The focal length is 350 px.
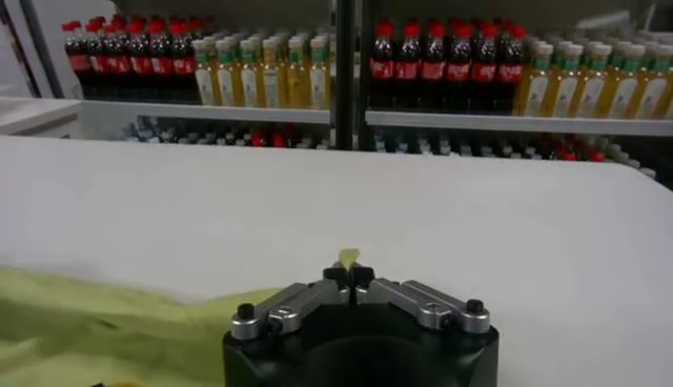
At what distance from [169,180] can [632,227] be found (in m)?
0.589

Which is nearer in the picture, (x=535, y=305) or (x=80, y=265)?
(x=535, y=305)

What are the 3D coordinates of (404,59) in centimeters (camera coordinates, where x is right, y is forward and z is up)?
(18.0, 97.8, 38.9)

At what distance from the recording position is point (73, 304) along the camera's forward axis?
27.1 centimetres

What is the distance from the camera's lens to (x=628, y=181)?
496 mm

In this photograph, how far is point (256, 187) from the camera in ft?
1.562

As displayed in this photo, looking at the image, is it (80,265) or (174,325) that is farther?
(80,265)

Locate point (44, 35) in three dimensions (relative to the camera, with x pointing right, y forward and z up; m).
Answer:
(-1.414, 1.656, 0.777)

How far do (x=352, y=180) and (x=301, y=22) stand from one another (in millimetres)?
976

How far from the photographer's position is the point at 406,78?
3.279ft

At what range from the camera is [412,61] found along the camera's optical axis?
3.209 ft

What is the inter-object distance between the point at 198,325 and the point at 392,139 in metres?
1.076

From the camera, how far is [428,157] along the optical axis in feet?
1.861

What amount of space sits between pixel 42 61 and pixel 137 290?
2.061 meters

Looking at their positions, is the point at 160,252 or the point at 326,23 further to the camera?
the point at 326,23

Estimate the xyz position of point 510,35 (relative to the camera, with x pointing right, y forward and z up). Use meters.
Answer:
(0.457, 0.930, 0.437)

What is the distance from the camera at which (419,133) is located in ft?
4.037

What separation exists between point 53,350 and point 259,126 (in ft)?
3.479

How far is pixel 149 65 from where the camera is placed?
107.8cm

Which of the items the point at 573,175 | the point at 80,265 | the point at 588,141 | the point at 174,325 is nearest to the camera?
the point at 174,325

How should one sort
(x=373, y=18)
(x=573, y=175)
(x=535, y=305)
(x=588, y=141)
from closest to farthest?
(x=535, y=305) < (x=573, y=175) < (x=373, y=18) < (x=588, y=141)

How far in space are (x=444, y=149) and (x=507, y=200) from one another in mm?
707

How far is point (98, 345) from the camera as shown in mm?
255
